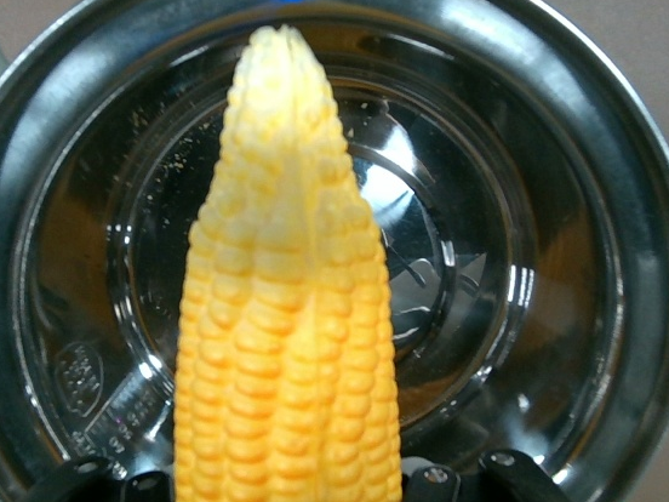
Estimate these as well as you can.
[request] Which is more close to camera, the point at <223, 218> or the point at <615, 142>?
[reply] The point at <223, 218>.
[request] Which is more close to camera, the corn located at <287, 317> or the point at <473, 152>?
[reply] The corn located at <287, 317>.
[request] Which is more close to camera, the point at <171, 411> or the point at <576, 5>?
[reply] The point at <171, 411>.
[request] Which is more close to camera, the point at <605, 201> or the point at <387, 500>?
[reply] The point at <387, 500>.
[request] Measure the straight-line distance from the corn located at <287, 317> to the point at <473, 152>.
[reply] ~163 mm.
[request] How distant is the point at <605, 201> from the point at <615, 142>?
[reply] ~24 mm.
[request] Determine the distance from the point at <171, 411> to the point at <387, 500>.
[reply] ~123 mm.
